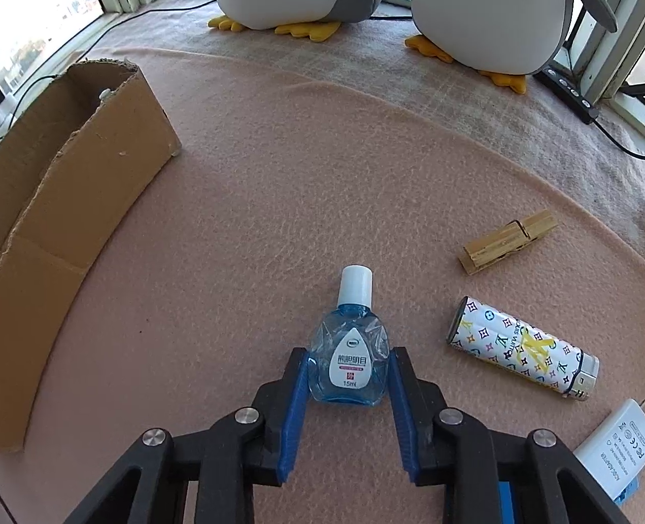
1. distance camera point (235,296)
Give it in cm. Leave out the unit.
14.0
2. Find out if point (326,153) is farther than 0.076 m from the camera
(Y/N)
Y
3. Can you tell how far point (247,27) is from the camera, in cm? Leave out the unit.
24.9
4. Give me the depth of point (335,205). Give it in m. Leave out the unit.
0.153
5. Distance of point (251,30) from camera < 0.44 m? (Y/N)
Y
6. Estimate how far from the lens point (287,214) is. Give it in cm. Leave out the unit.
15.4
